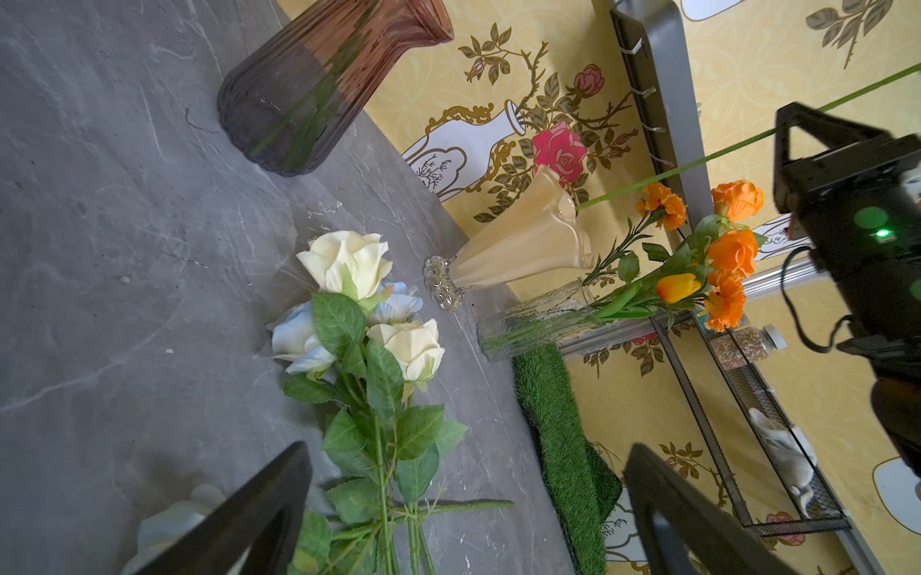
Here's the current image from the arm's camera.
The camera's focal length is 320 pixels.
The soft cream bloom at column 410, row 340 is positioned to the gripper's left.
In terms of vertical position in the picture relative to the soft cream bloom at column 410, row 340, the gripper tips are further down.
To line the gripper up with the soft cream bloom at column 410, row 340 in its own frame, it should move 1.9 inches to the left and 3.6 inches down.
